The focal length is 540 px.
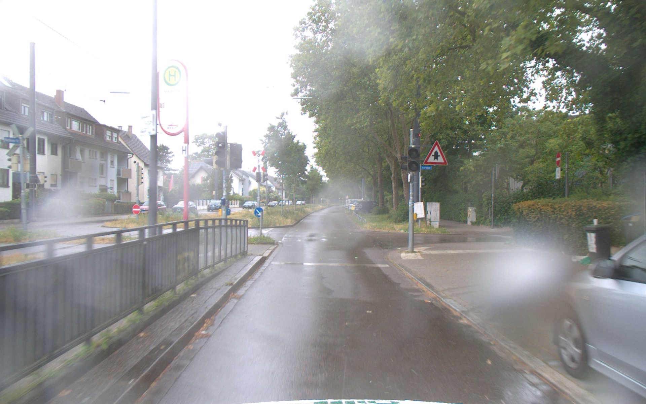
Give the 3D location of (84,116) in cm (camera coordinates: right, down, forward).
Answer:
(-2883, -926, 6421)

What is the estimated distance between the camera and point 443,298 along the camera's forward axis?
893 centimetres

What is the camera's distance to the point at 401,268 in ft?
42.6

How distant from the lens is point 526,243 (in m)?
18.5

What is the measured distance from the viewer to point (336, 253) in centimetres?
1630

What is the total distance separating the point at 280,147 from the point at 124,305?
3258 cm

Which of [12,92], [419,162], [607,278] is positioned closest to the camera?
[607,278]

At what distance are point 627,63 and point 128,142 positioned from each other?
230ft

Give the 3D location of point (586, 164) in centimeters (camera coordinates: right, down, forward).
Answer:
(1411, -180, 2967)

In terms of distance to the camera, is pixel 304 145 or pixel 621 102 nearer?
pixel 621 102

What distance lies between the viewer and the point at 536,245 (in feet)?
57.8

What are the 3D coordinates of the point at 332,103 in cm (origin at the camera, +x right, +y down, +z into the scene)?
(37, -710, 4268)

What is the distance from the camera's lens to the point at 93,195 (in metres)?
50.3

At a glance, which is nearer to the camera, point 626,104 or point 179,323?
point 179,323

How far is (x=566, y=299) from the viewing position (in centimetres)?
520

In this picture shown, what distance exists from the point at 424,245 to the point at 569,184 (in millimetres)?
16053

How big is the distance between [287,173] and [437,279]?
27.8 metres

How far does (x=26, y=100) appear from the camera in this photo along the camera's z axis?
148 feet

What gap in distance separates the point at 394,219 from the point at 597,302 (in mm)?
33221

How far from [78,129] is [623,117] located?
5331 centimetres

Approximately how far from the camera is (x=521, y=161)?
31.1 m

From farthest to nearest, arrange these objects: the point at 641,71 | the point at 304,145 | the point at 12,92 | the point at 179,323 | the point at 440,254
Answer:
the point at 12,92, the point at 304,145, the point at 440,254, the point at 641,71, the point at 179,323

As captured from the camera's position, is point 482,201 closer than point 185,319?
No
